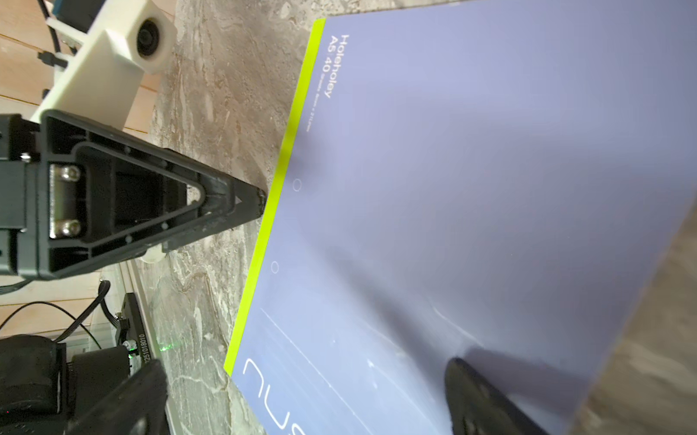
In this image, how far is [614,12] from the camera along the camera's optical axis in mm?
90

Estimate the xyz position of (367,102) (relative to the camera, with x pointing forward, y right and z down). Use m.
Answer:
(0.140, 0.008, -0.051)

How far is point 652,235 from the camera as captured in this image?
83 mm

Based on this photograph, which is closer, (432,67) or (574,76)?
(574,76)

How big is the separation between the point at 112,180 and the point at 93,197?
0.011 m

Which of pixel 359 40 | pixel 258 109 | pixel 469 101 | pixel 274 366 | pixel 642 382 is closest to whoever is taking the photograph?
pixel 642 382

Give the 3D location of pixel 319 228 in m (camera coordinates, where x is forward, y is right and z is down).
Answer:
(0.154, -0.017, 0.005)

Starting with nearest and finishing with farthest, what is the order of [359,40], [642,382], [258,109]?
[642,382]
[359,40]
[258,109]

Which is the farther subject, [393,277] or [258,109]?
[258,109]

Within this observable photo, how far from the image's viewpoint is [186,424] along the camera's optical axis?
9.33 inches

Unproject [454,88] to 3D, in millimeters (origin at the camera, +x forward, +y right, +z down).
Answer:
(115, 39, -46)

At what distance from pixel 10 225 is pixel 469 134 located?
0.573 ft

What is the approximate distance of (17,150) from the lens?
0.313 ft

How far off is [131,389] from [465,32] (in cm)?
15.4

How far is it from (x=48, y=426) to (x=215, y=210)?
0.266 m

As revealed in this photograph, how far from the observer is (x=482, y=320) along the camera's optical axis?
10.4 cm

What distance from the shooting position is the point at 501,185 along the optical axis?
0.103 meters

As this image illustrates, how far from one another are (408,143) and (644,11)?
0.069 meters

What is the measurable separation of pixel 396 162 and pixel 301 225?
6.4cm

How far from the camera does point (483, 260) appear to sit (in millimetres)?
105

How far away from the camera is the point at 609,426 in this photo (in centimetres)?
8.6

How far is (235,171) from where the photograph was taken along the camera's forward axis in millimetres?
216
